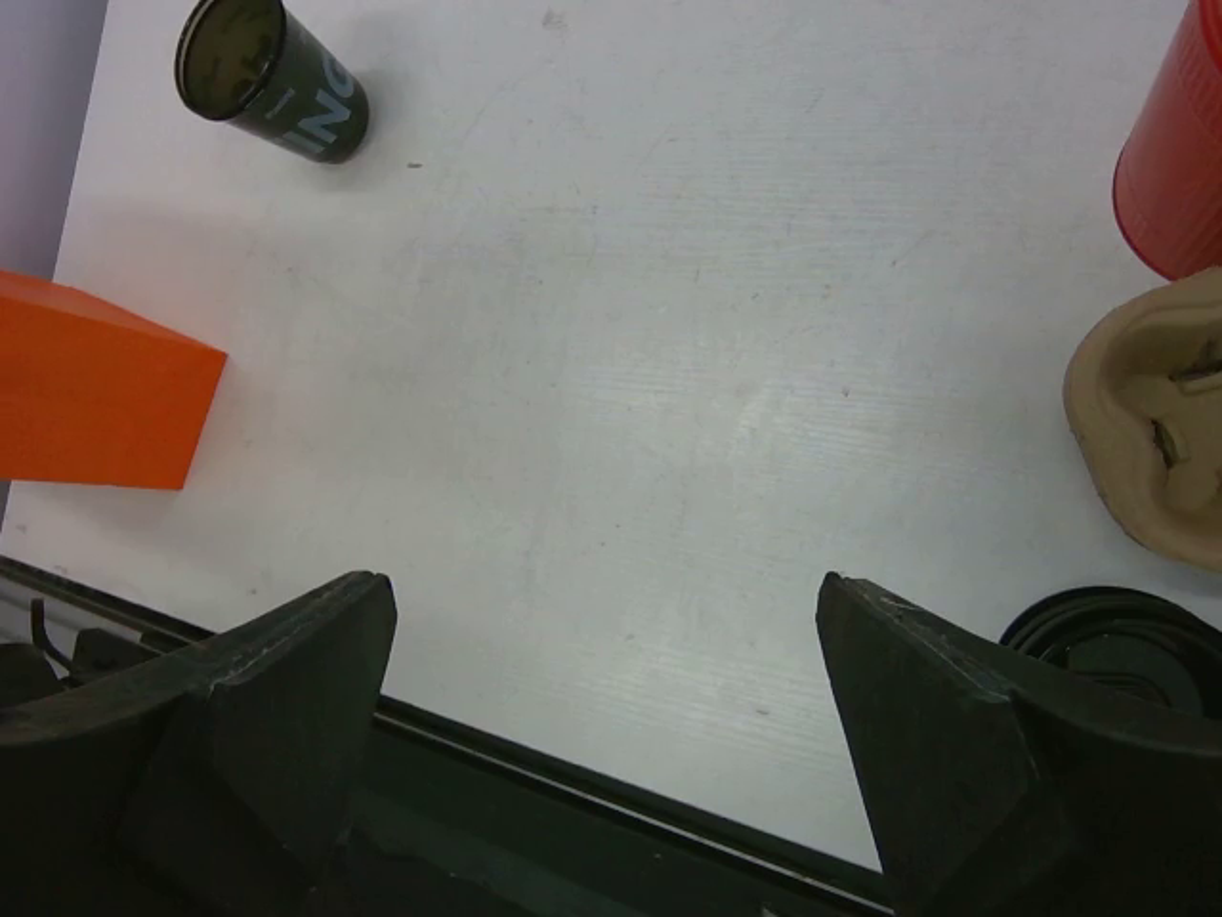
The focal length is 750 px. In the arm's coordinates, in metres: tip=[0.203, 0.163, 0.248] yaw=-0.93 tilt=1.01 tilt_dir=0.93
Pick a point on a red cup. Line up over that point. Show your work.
Red cup: pixel (1169, 170)
Going straight down, the gripper lands at: (805, 530)
Error right in the picture ≈ 0.143 m
Error up in the picture ≈ 0.134 m
Picture right, in the arm's axes = (cos(yaw), sin(yaw)) = (cos(-0.93), sin(-0.93)) = (0.598, -0.802)
Picture up, in the arm's axes = (-sin(yaw), cos(yaw)) = (0.802, 0.598)
Move = error right × picture right + error up × picture up = 0.143 × (0.598, -0.802) + 0.134 × (0.802, 0.598) = (0.193, -0.035) m
New position = tip + move = (0.203, 0.163) + (0.193, -0.035) = (0.396, 0.128) m
Length of the move = √(0.193² + (-0.035)²) = 0.196 m
Lined up before the move (within 0.02 m)? 0.196 ≥ 0.02, so no
